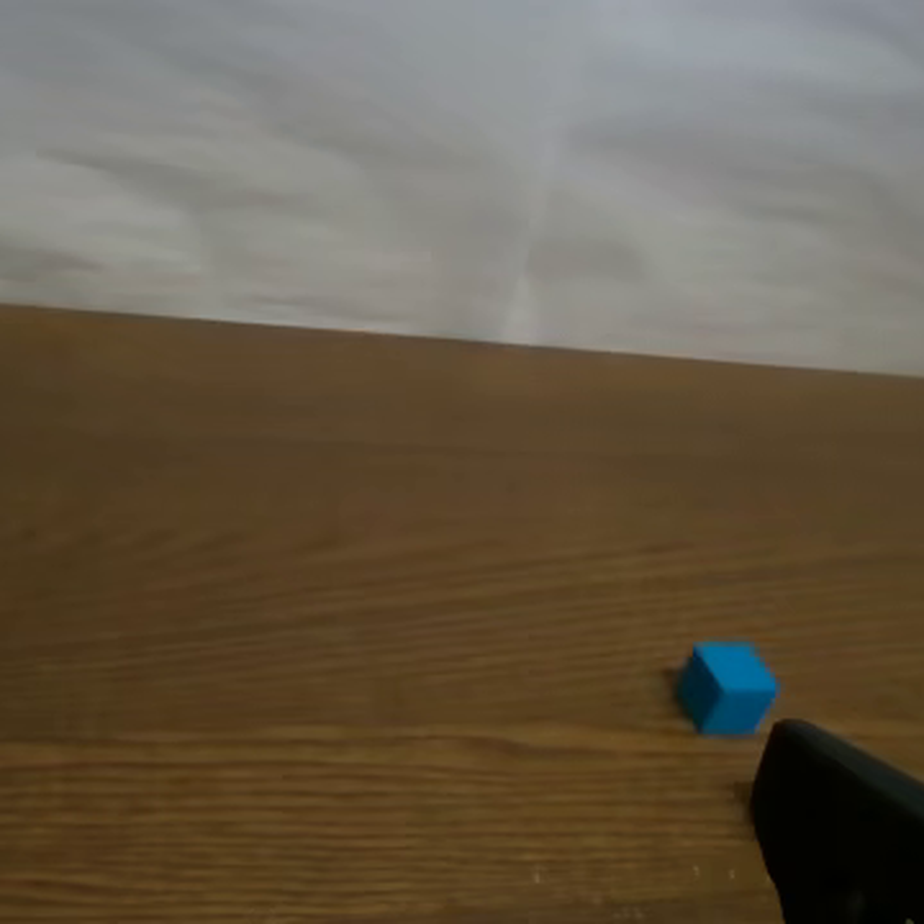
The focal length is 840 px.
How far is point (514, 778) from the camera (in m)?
0.315
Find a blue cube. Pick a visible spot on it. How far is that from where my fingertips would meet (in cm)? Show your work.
Where the fingertips would meet: pixel (348, 771), depth ~ 9.6 cm
Blue cube: pixel (727, 684), depth ~ 33.9 cm
Forward = object depth - fingertip depth = 33.9 - 9.6 = 24.3 cm
Right of the fingertips ~ 15.6 cm
Down from the fingertips ~ 5.5 cm
Total distance = sqrt(forward**2 + right**2 + down**2) = sqrt(24.3**2 + 15.6**2 + 5.5**2) = 29.4 cm
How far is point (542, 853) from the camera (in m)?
0.289
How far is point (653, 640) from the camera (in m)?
0.394
